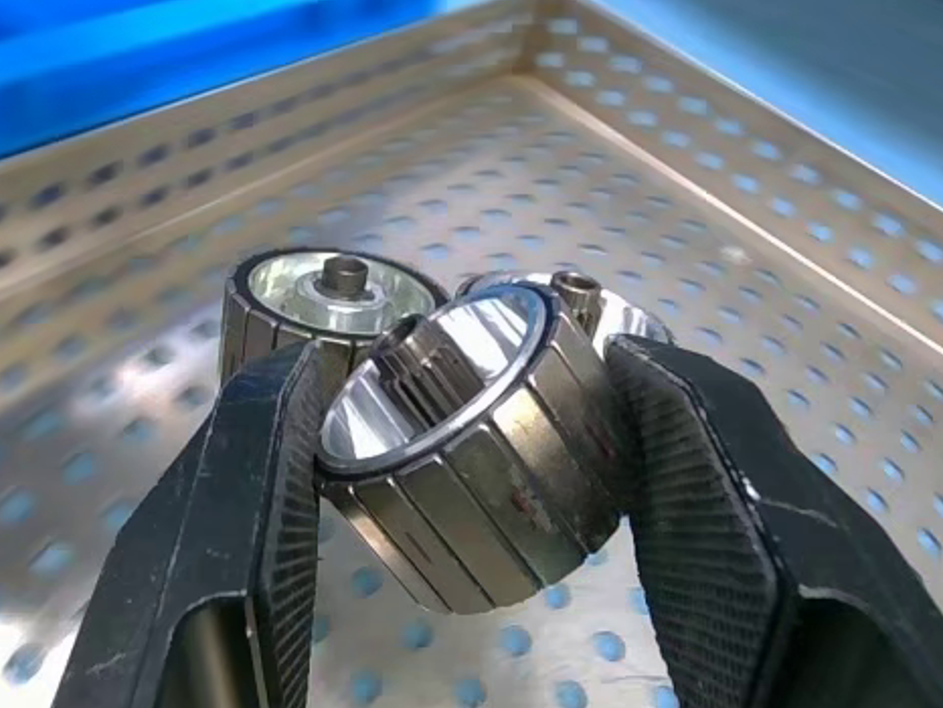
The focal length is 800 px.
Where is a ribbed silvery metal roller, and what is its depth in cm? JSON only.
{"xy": [474, 437], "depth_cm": 7.8}
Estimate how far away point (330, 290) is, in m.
0.124
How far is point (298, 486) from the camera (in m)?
0.075
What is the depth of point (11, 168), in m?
0.173
